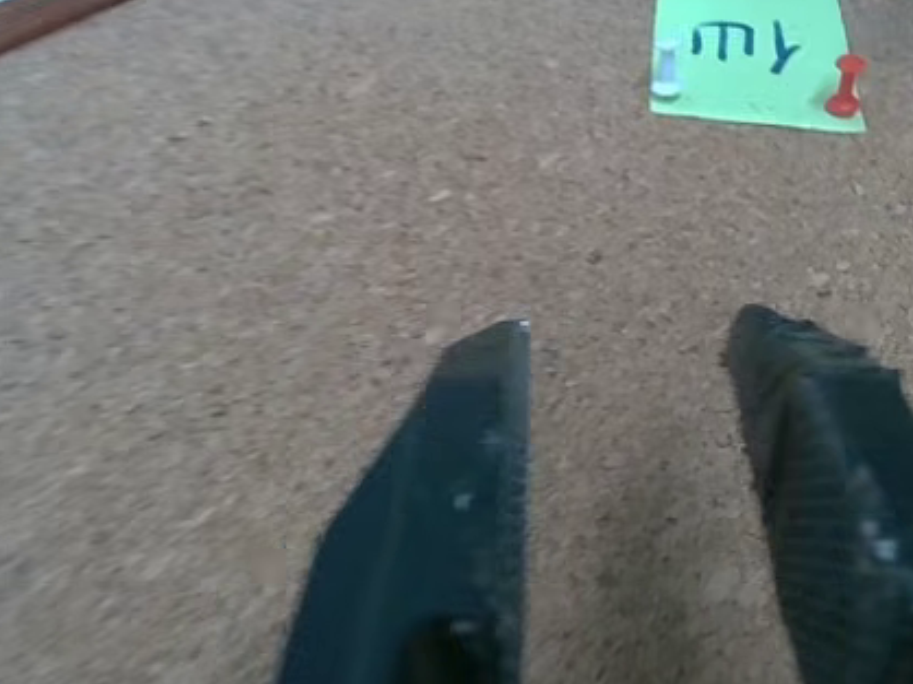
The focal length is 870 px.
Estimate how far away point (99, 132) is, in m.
0.183
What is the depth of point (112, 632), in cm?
11.7
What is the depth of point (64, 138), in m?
0.181
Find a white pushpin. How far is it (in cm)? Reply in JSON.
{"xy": [665, 88], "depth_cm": 20.1}
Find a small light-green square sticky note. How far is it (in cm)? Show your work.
Location: (763, 38)
Endpoints: (655, 34), (844, 52)
Size in the image = sqrt((844 - 655)^2 + (52 - 34)^2) = 190 px
Actual size ≈ 4.9 cm
Depth = focal length * actual size / size in the image = 870 * 4.9 / 190 = 22.4 cm
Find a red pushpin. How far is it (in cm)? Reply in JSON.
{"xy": [844, 105], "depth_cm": 19.9}
